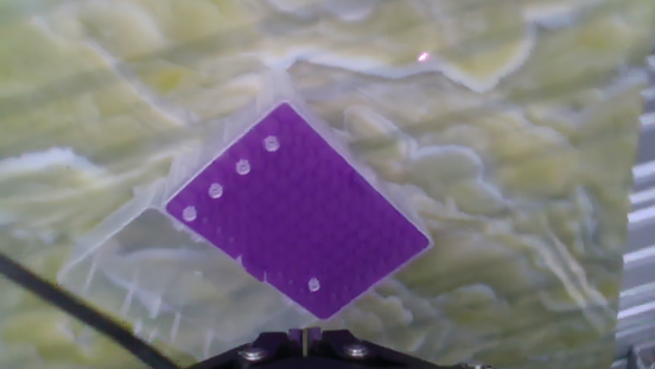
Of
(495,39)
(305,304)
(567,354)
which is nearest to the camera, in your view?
(495,39)

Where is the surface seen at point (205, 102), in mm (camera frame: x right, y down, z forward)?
(-62, -42, 273)

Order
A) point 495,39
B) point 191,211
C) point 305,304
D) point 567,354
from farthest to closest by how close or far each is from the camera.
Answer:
point 567,354, point 305,304, point 495,39, point 191,211

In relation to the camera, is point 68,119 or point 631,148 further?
point 631,148

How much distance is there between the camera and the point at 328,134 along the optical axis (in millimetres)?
294

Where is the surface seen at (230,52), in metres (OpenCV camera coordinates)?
(-0.047, -0.064, 0.260)

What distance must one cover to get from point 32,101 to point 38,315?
0.15 m

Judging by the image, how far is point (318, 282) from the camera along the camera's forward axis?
0.29 m

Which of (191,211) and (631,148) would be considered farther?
(631,148)

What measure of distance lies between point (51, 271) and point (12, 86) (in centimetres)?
11.8

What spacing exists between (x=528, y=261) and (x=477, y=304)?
0.05 m

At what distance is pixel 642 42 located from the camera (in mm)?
291

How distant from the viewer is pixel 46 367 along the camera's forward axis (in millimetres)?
359

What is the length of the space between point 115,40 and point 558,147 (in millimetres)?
250

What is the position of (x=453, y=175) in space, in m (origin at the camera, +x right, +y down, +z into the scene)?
(0.076, -0.006, 0.323)

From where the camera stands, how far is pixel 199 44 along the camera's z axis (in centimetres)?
25.6

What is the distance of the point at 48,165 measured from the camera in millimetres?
279

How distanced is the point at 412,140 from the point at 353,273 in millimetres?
82

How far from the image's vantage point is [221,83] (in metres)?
0.27

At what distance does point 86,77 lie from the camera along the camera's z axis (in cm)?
25.7

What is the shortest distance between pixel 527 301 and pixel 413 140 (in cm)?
17.4

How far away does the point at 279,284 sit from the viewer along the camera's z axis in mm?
291
